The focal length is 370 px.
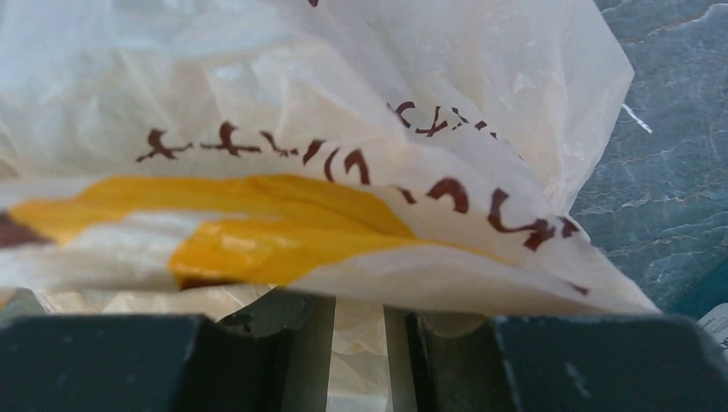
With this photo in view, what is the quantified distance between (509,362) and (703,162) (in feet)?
0.677

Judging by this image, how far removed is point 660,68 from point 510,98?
0.070 metres

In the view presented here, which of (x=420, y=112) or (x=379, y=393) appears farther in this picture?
(x=379, y=393)

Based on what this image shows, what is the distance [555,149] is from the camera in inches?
6.75

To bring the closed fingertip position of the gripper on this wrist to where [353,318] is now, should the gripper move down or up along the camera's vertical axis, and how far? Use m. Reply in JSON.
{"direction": "down", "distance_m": 0.033}

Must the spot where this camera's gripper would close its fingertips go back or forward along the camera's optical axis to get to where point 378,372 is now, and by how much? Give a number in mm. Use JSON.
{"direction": "forward", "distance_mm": 33}

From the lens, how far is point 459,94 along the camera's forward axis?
0.167 m

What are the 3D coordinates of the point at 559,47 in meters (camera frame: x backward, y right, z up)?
(-0.168, 0.090, 0.073)

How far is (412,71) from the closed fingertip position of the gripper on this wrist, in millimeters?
84

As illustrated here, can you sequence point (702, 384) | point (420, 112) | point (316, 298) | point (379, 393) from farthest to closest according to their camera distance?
point (379, 393), point (420, 112), point (316, 298), point (702, 384)

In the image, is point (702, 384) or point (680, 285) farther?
point (680, 285)

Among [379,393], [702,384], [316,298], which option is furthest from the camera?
[379,393]

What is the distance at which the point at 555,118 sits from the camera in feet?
0.559

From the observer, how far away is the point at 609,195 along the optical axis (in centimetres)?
17.5

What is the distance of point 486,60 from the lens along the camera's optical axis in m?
0.167

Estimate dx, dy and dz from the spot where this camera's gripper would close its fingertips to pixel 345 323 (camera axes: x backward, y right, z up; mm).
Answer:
(-16, -6, -35)

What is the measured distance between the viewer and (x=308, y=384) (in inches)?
3.09

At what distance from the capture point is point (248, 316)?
0.256 ft

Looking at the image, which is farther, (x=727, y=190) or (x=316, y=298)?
(x=727, y=190)

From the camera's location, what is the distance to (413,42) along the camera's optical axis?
16.7cm

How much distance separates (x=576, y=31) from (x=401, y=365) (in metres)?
0.168

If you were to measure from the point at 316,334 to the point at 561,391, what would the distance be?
0.222 ft

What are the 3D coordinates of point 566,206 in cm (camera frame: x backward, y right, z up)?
(-17.2, 9.5, 0.1)

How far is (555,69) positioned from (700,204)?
0.314 feet

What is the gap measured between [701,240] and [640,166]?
0.048 meters

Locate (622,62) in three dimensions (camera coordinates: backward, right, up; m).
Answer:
(-0.169, 0.120, 0.067)

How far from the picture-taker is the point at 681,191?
17.4cm
